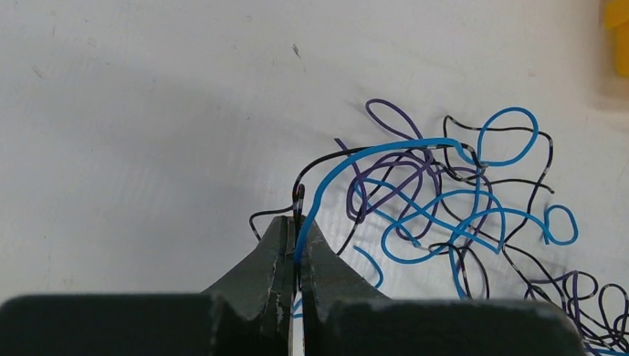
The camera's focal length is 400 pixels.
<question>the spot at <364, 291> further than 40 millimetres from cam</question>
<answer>Yes.</answer>
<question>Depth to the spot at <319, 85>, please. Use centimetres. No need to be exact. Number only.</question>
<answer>21</answer>
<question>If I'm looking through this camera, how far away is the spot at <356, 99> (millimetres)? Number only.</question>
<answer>212</answer>
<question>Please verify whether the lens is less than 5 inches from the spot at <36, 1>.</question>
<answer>No.</answer>
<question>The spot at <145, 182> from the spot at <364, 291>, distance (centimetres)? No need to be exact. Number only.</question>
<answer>15</answer>
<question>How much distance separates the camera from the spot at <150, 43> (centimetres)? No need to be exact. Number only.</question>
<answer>20</answer>
